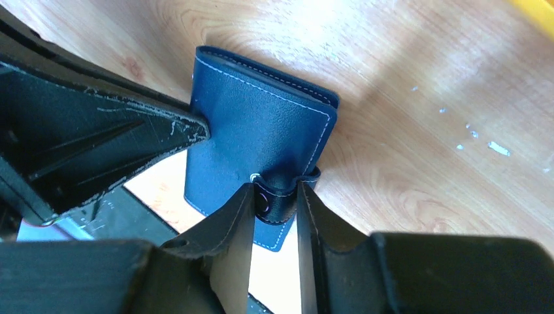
Is the point at (122, 44) further away from the camera than the point at (520, 80)?
yes
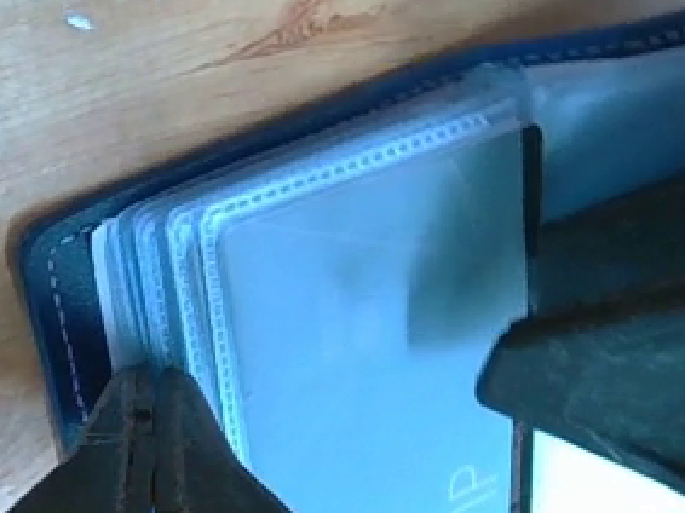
Is the point at (499, 497) further away from the camera than the point at (61, 284)?
yes
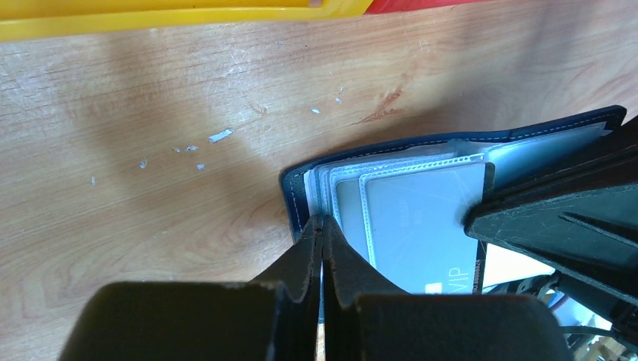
Is the point at (622, 144) further away from the camera than the point at (609, 57)?
no
